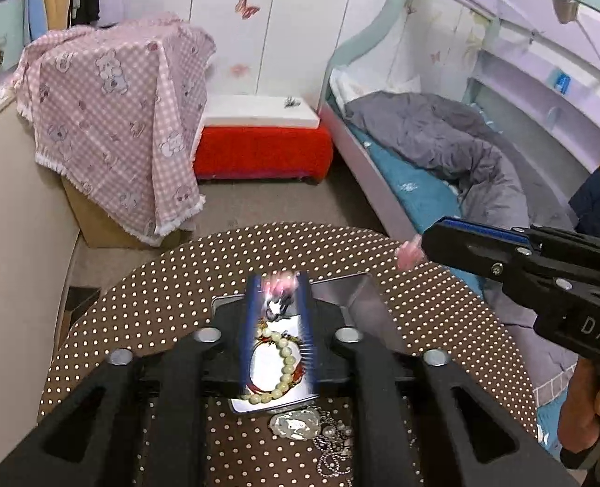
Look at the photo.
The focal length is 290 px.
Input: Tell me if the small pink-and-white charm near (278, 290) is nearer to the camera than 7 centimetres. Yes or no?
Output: No
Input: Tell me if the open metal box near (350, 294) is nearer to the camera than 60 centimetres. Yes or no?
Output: Yes
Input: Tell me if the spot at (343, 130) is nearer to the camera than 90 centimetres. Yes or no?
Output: No
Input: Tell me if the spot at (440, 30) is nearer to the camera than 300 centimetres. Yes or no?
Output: Yes
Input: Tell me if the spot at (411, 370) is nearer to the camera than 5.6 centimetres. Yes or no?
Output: No
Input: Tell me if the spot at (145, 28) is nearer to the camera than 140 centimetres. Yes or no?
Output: Yes
